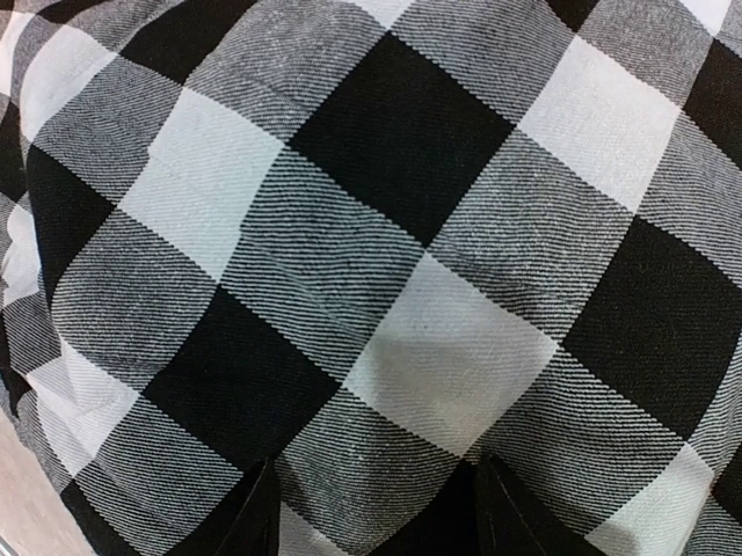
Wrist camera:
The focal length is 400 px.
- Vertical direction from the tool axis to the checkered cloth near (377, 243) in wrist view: Up
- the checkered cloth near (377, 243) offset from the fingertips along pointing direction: 2 cm
